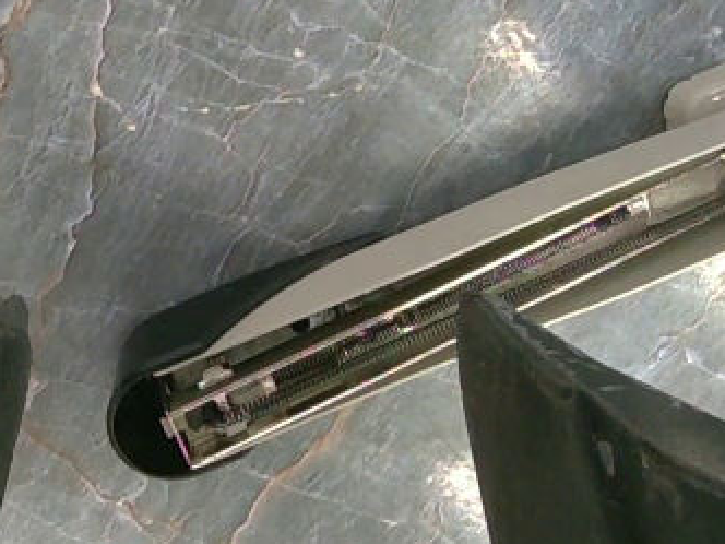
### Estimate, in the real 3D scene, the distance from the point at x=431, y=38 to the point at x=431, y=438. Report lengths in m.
About 0.096 m

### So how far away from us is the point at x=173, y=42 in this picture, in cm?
About 16.3 cm

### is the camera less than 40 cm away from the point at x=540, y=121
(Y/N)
Y

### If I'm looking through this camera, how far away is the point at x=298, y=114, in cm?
About 17.6 cm

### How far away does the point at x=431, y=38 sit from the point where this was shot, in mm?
About 179 mm

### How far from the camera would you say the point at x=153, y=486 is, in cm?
About 19.7 cm

